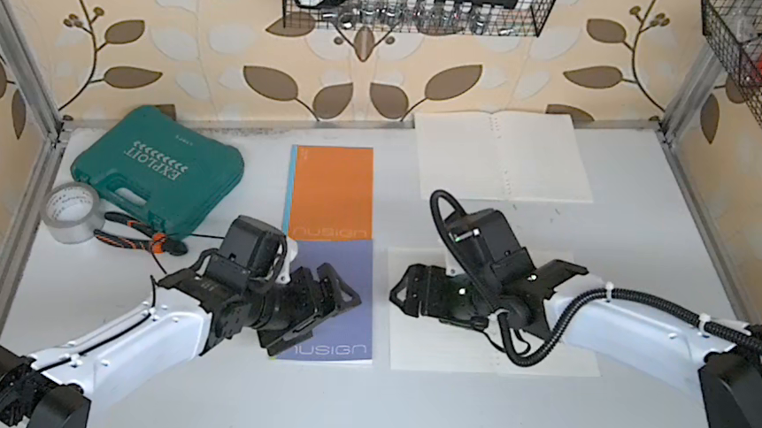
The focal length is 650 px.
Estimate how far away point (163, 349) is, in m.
0.570
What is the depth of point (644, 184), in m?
1.137
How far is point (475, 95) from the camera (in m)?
1.212
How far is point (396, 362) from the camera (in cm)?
92.8
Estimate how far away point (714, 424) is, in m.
0.480
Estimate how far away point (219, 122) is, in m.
1.274
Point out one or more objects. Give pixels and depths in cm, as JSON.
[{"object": "clear tape roll", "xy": [73, 211], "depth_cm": 110.3}, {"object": "green plastic tool case", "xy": [147, 166], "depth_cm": 110.6}]
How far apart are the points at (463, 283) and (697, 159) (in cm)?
69.7
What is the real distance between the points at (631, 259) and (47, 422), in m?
0.906
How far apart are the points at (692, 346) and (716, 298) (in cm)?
60.2
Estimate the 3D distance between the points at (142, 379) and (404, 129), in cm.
80.5
